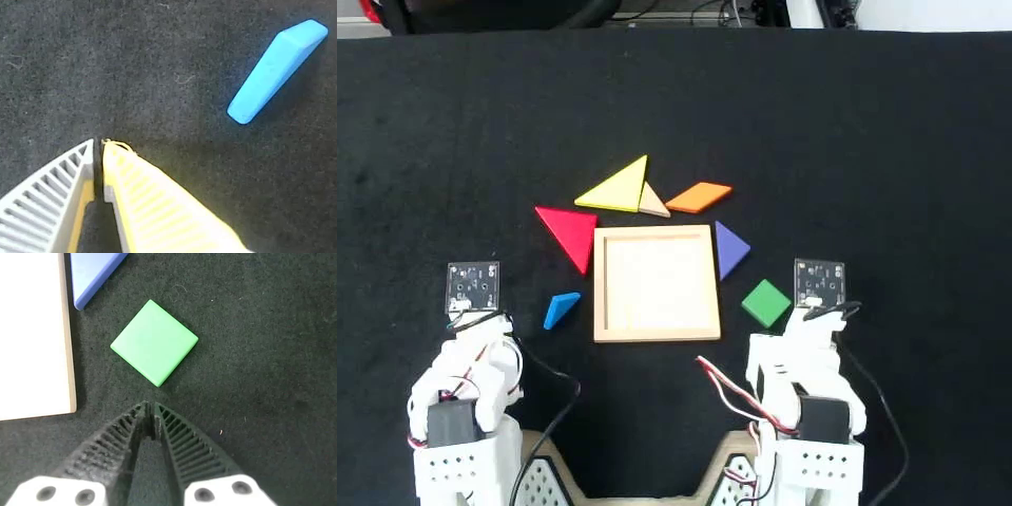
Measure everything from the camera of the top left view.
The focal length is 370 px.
From the image, the width of the light blue triangle at column 276, row 70 is estimated at 1.2 centimeters.
At full length, the light blue triangle at column 276, row 70 measures close to 4.6 centimeters.
The z-distance from the camera to the light blue triangle at column 276, row 70 is 12.3 centimeters.
